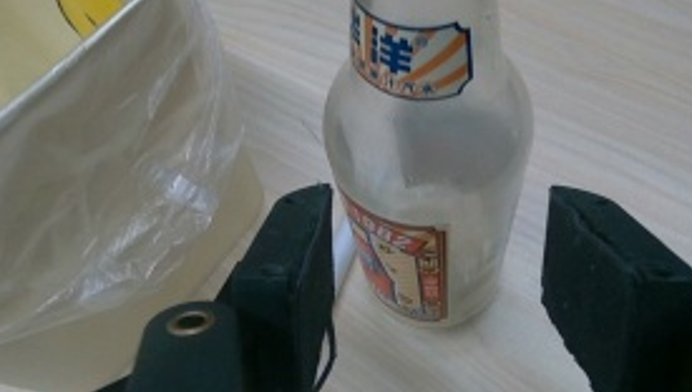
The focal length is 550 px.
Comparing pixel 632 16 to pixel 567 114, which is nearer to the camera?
pixel 567 114

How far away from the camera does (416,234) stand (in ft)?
0.521

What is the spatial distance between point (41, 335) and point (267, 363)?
166 millimetres

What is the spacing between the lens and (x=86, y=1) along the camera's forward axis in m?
0.258

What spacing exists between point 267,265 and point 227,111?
0.148 m

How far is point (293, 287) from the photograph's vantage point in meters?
0.073

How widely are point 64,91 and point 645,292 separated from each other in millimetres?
155

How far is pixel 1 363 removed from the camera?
0.667 ft

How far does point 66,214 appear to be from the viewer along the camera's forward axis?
0.183 meters

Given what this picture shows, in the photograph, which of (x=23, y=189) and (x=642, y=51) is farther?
(x=642, y=51)

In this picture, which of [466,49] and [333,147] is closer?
[466,49]

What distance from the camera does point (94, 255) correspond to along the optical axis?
19.6 centimetres

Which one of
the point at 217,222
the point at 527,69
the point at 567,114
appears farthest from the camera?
the point at 527,69

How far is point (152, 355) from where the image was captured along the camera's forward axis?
0.063 meters

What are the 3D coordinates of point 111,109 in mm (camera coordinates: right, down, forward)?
(-72, -27, 175)

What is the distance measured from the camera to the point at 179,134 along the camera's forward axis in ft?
0.659

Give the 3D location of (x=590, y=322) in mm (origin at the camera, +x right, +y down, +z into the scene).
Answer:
(37, 19, 81)

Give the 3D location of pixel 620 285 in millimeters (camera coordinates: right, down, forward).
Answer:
(37, 12, 71)

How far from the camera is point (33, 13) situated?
29.1cm

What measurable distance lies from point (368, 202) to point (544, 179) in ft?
0.514

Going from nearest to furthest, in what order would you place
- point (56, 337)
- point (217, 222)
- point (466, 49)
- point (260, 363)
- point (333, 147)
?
point (260, 363)
point (466, 49)
point (333, 147)
point (56, 337)
point (217, 222)

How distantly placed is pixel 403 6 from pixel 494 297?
17.2 centimetres

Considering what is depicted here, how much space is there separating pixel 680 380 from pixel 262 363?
0.057 meters
